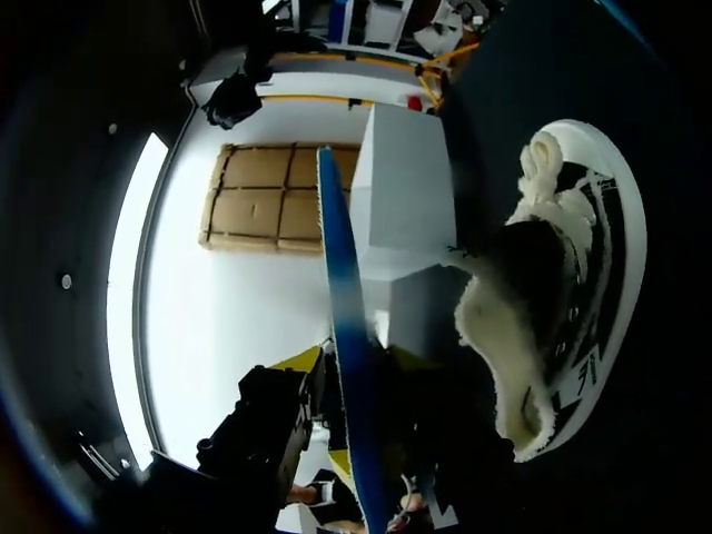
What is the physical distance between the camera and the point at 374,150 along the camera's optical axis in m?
0.35

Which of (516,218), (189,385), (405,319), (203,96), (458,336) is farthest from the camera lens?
(203,96)

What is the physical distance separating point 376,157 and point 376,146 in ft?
0.08

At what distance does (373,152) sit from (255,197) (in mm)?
1310

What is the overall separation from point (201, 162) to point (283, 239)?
1.07 metres

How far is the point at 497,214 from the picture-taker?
0.810ft

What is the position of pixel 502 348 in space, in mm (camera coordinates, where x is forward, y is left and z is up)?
(139, -104, -61)

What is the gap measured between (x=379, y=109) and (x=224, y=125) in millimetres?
1347

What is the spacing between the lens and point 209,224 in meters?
1.37

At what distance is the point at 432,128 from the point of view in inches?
14.97

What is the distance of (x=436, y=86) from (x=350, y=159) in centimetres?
112.5

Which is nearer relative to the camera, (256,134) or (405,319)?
(405,319)

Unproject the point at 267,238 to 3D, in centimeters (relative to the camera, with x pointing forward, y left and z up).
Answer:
(139.9, 56.1, 16.1)

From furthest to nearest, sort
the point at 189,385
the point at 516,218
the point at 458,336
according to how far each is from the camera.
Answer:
1. the point at 189,385
2. the point at 458,336
3. the point at 516,218

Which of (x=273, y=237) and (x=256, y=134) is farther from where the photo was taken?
(x=256, y=134)

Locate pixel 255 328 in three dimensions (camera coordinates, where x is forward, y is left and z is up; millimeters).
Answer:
(1407, 668, -422)

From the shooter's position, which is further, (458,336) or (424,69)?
(424,69)

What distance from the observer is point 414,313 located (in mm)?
500

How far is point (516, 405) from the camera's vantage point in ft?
0.43

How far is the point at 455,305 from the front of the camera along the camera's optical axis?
0.33 m

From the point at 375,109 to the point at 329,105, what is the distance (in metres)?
1.71

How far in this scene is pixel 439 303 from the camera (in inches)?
15.20

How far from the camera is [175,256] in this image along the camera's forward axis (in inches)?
54.62
